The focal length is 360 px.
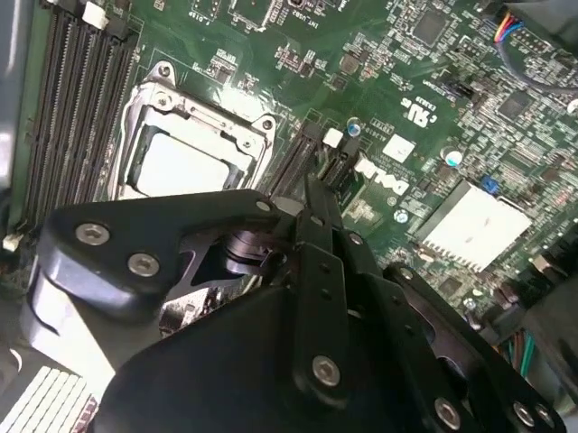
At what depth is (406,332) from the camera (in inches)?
3.37

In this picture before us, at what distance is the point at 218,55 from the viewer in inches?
6.65

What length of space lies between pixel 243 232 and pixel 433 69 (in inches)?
4.89

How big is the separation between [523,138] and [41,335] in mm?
215

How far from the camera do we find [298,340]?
0.07 meters

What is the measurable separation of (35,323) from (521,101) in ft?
0.69

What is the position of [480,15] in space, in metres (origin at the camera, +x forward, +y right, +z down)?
(0.156, 0.085, -0.087)

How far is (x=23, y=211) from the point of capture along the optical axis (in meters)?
0.22

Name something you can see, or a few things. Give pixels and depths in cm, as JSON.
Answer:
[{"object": "socket", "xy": [184, 159], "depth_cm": 19.0}]

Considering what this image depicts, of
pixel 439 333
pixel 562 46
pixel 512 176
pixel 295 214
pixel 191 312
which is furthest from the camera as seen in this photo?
pixel 191 312

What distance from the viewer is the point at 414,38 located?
162mm

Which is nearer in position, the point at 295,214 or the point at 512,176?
the point at 295,214

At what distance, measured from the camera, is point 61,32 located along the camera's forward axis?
0.537ft

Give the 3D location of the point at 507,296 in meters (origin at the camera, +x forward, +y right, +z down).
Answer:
(0.227, 0.141, 0.053)

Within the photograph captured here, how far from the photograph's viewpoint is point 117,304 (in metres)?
0.07

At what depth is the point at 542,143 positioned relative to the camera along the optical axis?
184 mm

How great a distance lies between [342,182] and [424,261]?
82 millimetres

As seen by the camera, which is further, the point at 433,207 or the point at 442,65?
the point at 433,207
